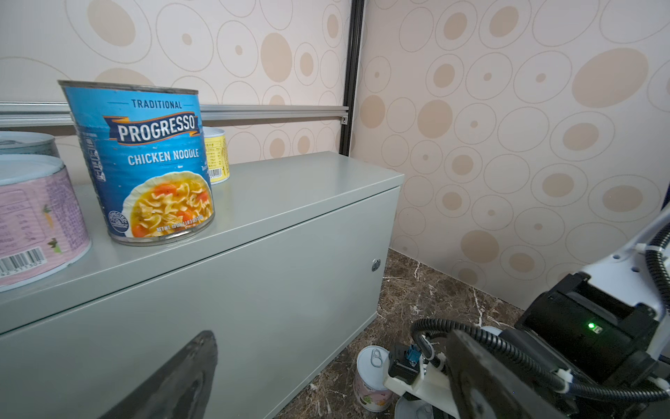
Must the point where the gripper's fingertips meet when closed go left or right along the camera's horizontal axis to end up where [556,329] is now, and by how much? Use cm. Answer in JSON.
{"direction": "right", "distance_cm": 23.1}

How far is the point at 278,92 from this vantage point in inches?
26.07

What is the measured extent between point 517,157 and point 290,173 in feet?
2.052

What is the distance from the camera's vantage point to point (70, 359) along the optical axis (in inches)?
6.63

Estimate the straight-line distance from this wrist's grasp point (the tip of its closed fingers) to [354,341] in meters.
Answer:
0.494

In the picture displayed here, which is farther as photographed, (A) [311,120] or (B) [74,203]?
(A) [311,120]

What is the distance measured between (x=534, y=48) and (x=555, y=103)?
135mm

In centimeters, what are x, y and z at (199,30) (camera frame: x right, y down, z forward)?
(-27.1, -34.2, 47.5)

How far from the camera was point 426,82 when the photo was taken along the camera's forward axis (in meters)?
0.725

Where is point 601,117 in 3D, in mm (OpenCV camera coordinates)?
(605, -193, 522)

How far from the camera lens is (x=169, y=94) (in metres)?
0.167

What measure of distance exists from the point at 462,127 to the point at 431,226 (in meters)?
0.317

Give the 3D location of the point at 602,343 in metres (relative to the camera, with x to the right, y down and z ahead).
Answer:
(0.244, 0.112, 0.209)

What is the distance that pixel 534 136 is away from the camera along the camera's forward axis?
60.0 centimetres

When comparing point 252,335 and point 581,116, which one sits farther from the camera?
point 581,116

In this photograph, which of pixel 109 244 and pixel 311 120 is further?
pixel 311 120

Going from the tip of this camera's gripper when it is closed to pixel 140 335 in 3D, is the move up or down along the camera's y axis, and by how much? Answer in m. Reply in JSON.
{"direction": "down", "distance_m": 0.049}

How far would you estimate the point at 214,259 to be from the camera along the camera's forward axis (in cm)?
22.4

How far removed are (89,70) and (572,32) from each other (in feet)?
3.120

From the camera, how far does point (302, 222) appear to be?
0.295 m

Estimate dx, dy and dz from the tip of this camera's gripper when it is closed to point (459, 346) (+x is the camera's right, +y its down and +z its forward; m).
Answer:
(0.047, -0.004, -0.009)

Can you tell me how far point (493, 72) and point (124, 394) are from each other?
0.890 meters

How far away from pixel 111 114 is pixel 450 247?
87.3 cm

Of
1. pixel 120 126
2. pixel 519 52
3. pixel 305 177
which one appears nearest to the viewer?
pixel 120 126

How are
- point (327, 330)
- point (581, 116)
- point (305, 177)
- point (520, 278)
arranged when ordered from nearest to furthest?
point (305, 177), point (327, 330), point (581, 116), point (520, 278)

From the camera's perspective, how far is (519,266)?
69.3 cm

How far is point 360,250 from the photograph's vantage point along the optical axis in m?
0.423
